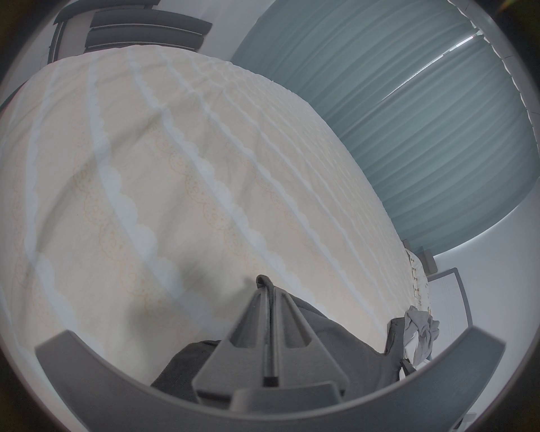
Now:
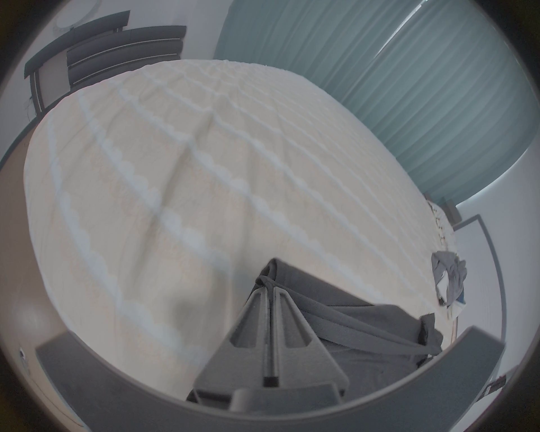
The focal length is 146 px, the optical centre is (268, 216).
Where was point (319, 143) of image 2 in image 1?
[303, 178]
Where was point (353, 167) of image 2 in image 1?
[339, 215]
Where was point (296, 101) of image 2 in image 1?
[291, 123]
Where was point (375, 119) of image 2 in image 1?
[369, 160]
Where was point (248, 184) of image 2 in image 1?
[160, 237]
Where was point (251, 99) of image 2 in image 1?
[234, 106]
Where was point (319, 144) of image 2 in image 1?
[302, 180]
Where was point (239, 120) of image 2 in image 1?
[199, 128]
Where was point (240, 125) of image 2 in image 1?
[195, 135]
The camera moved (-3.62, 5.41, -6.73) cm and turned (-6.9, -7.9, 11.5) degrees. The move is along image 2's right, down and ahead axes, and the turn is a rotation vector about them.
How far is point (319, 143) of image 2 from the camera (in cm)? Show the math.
In image 1: (303, 178)
Lens distortion: too large to triangulate
Estimated depth ≈ 29.6 cm
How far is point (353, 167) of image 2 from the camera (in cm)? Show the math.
In image 1: (339, 215)
Lens distortion: too large to triangulate
Estimated depth ≈ 32.3 cm
